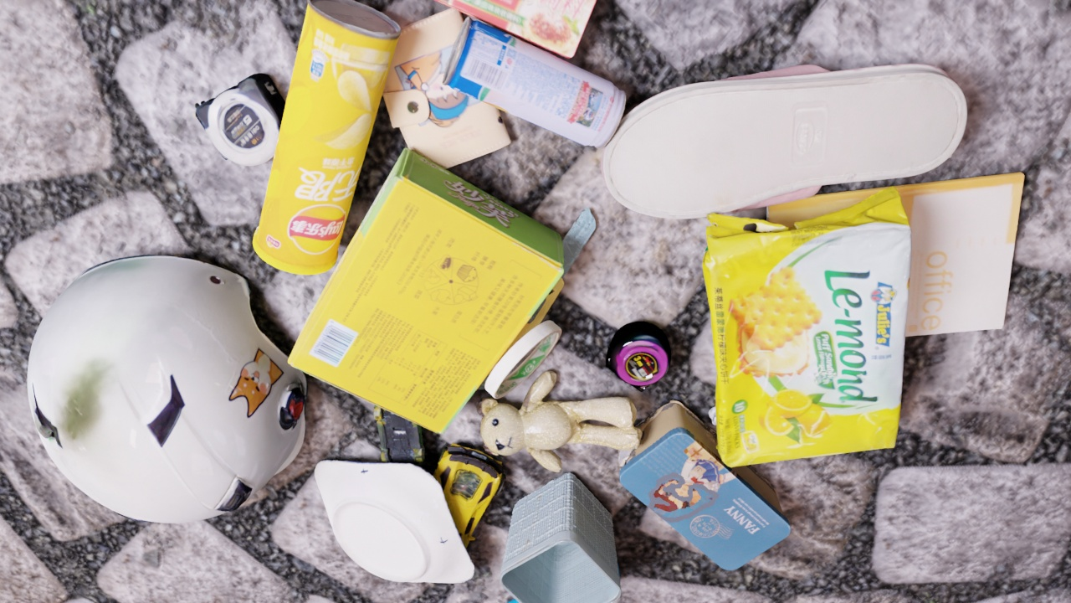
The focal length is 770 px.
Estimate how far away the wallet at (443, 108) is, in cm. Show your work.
Edge pixels: (408, 24), (464, 162)
True size across the view ≈ 12.1 cm
Size in pixels = √((464 - 408)² + (162 - 24)²) = 149 px
Depth = focal length × true size / size in pixels = 770 × 12.1 / 149 = 62.5 cm
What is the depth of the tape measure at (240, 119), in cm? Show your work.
Edge pixels: (210, 139), (284, 99)
True size across the view ≈ 7.0 cm
Size in pixels = √((284 - 210)² + (139 - 99)²) = 84 px
Depth = focal length × true size / size in pixels = 770 × 7.0 / 84 = 64.2 cm
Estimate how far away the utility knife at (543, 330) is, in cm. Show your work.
Edge pixels: (596, 220), (498, 397)
True size across the view ≈ 18.6 cm
Size in pixels = √((596 - 498)² + (397 - 220)²) = 202 px
Depth = focal length × true size / size in pixels = 770 × 18.6 / 202 = 70.9 cm
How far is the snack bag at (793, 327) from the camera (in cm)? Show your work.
Edge pixels: (892, 188), (728, 466)
True size across the view ≈ 27.3 cm
Size in pixels = √((892 - 728)² + (466 - 188)²) = 323 px
Depth = focal length × true size / size in pixels = 770 × 27.3 / 323 = 65.1 cm
